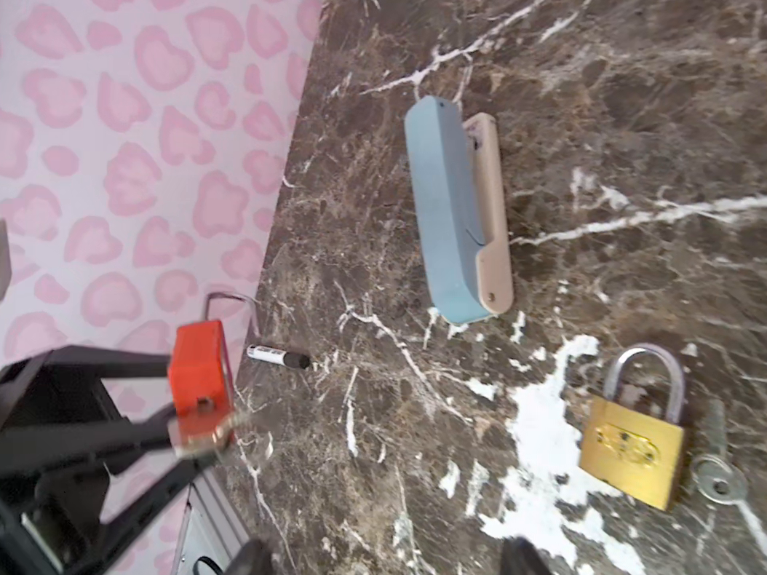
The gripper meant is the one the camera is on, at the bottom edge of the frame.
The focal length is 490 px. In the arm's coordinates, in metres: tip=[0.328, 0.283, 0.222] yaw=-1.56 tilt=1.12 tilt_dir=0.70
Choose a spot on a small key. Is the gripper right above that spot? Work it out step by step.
Small key: at (714, 461)
Going straight down, the gripper lands at: (750, 498)
Offset right in the picture ≈ -0.010 m
Offset up in the picture ≈ 0.014 m
Picture right, in the arm's axes = (cos(yaw), sin(yaw)) = (cos(-1.56), sin(-1.56)) = (0.011, -1.000)
Picture up, in the arm's axes = (-sin(yaw), cos(yaw)) = (1.000, 0.011)
Move = offset right × picture right + offset up × picture up = -0.010 × (0.011, -1.000) + 0.014 × (1.000, 0.011) = (0.014, 0.010) m
New position = tip + move = (0.328, 0.283) + (0.014, 0.010) = (0.342, 0.293) m
Distance to move = √(0.014² + 0.010²) = 0.017 m
Lined up (within 0.02 m)? 0.017 < 0.02, so yes
